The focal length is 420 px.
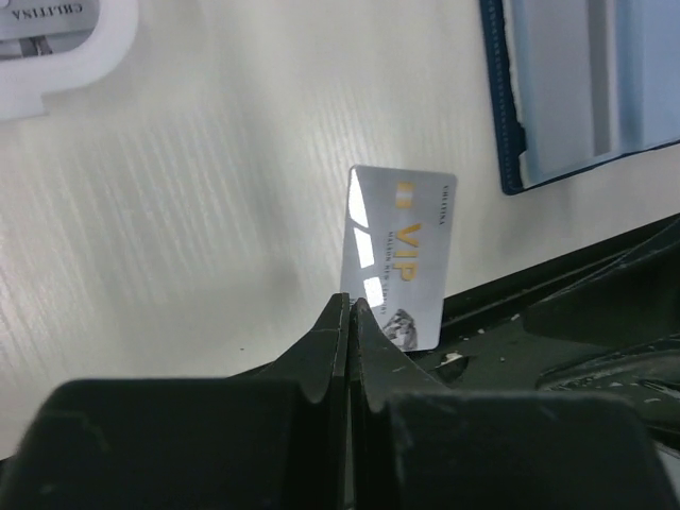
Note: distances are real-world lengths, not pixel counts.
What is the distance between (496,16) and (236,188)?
0.134 meters

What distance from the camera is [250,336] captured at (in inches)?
6.69

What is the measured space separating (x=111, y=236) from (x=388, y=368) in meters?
0.113

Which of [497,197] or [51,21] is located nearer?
[51,21]

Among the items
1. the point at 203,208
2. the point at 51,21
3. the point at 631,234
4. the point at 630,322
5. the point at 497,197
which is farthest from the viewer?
the point at 631,234

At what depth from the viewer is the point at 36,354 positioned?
0.467 ft

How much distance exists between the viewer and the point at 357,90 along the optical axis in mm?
167

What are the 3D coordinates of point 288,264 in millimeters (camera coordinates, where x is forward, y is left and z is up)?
(170, 23, -3)

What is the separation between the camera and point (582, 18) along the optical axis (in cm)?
18.9

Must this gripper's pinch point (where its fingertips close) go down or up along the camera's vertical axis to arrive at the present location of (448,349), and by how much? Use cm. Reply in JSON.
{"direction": "down", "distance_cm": 2.8}

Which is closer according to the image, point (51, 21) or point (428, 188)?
point (51, 21)

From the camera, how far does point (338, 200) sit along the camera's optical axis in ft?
0.566

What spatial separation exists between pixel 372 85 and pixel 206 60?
0.064m

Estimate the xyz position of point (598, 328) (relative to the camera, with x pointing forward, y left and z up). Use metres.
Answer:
(0.180, -0.111, -0.032)

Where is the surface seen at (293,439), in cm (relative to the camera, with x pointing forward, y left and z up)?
(3.9, 0.5, -1.7)

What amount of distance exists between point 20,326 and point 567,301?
211mm

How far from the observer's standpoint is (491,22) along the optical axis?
0.179 meters

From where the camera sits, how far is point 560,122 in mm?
197

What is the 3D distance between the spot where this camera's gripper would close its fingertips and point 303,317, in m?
0.034

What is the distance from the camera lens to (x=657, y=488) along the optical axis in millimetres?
29

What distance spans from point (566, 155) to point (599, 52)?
5.0cm

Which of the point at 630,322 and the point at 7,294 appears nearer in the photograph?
the point at 7,294

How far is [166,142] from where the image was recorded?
145mm

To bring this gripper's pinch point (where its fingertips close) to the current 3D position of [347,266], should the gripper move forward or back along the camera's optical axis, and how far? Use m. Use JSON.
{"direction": "forward", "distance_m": 0.031}

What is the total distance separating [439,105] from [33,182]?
156mm

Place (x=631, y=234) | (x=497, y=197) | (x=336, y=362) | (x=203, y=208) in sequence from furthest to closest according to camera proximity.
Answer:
(x=631, y=234), (x=497, y=197), (x=203, y=208), (x=336, y=362)

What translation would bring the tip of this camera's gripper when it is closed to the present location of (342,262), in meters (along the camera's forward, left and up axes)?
(0.030, 0.002, 0.016)
